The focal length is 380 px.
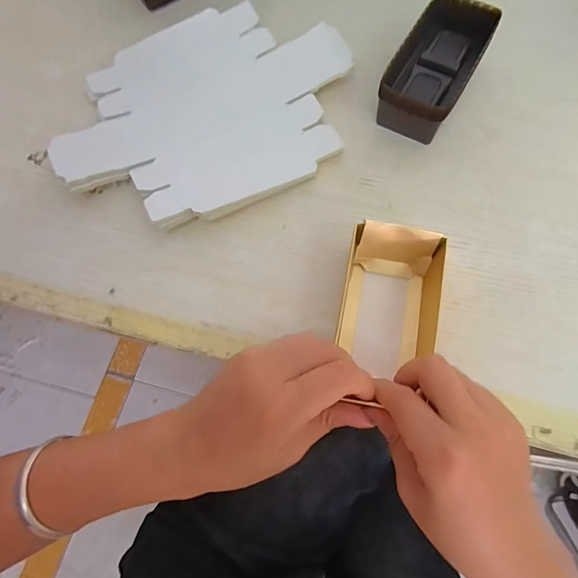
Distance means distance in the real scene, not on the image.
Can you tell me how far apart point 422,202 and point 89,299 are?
25.6 cm

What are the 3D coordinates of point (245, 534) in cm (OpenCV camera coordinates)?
(-3.9, 21.6, 33.3)

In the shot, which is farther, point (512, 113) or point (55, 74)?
point (55, 74)

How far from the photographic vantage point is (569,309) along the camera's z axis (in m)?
0.260

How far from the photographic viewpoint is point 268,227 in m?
0.289

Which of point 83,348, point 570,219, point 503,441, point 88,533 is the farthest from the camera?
point 83,348

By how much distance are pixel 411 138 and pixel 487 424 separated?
0.227 m

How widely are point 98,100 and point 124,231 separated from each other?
12.3cm

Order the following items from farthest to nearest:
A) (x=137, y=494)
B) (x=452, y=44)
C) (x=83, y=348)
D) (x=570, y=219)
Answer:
(x=83, y=348) → (x=452, y=44) → (x=570, y=219) → (x=137, y=494)

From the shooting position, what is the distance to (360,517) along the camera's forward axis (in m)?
0.376

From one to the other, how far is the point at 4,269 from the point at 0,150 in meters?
0.106

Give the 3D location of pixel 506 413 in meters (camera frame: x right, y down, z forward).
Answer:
(0.114, 0.065, 0.197)

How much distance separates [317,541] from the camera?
0.343 meters

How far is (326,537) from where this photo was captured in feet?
1.147

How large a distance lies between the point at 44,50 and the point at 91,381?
2.681 feet

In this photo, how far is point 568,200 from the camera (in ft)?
0.941

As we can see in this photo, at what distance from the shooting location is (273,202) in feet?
0.965

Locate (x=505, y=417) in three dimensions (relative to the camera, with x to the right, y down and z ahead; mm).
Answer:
(111, 66, 193)

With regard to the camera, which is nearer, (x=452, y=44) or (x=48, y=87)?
(x=452, y=44)

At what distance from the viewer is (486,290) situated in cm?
26.6

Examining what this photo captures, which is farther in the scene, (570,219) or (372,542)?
(372,542)

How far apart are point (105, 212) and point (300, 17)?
0.815 ft

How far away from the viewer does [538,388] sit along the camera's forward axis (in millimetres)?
241
